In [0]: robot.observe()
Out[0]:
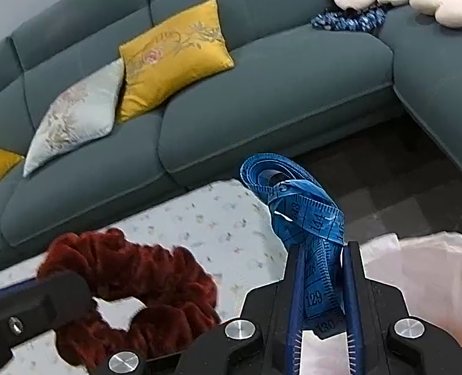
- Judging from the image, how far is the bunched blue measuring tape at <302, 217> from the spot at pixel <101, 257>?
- 84 millimeters
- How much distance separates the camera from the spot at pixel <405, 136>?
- It's 1193 millimeters away.
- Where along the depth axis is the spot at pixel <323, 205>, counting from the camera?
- It's roughly 119 millimeters from the lens.
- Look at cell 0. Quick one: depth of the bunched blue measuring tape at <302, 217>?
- Roughly 118 millimeters from the viewpoint.
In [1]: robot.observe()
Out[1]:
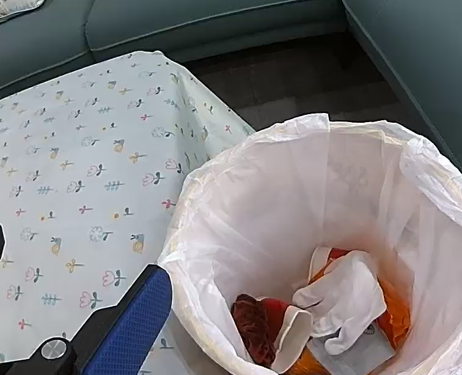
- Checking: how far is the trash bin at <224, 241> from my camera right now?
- Close to 364 millimeters.
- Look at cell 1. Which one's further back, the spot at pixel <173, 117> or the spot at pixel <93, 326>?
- My answer is the spot at pixel <173, 117>.
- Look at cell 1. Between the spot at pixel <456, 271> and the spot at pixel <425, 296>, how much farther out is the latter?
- Estimated 60 millimeters.
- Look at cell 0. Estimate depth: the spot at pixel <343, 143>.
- Around 1312 millimeters.
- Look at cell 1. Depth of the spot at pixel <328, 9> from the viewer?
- Maybe 881 millimeters.
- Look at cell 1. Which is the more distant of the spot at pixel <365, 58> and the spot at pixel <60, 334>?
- Looks like the spot at pixel <365, 58>.
